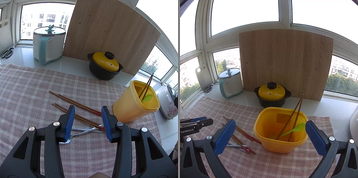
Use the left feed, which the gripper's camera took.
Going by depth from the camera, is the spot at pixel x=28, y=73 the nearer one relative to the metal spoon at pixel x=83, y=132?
No

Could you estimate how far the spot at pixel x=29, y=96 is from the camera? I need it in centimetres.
About 24.4 centimetres from the camera.

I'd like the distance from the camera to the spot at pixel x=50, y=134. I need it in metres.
Estimated at 0.061 metres.

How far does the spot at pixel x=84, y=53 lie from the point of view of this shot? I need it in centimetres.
Depth: 45.4 centimetres.

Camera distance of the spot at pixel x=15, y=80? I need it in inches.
About 9.8 inches from the camera.

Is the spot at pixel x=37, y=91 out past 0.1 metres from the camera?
Yes

